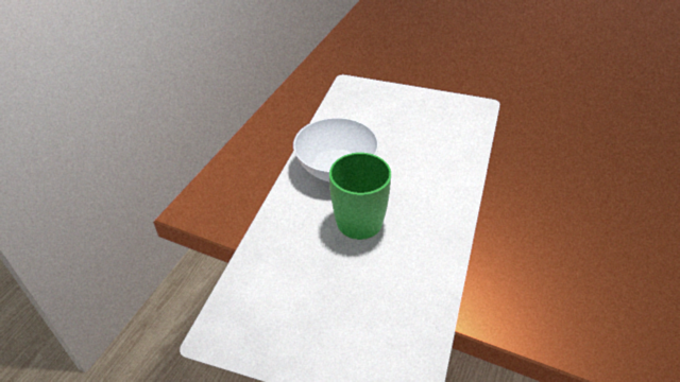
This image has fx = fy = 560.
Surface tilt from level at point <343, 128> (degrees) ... 65
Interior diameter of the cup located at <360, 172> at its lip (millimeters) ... 59
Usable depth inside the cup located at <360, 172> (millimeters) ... 73
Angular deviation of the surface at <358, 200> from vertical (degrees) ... 0
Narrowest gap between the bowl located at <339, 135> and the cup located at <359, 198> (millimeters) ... 10
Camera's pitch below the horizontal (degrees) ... 45
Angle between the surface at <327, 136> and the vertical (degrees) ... 33
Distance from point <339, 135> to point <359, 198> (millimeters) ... 166
